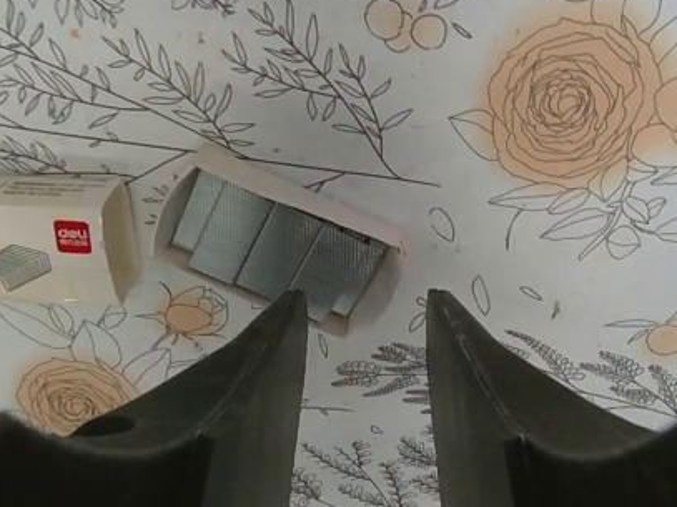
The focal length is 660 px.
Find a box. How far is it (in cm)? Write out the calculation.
Location: (17, 238)
Edge pixels: (7, 297), (11, 176)
Size in the image = sqrt((11 - 7)^2 + (297 - 176)^2) = 121 px
True size ≈ 3.1 cm
Distance = focal length * true size / size in the image = 660 * 3.1 / 121 = 16.9 cm
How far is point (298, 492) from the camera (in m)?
0.219
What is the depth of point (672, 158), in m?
0.160
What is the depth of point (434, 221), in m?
0.171
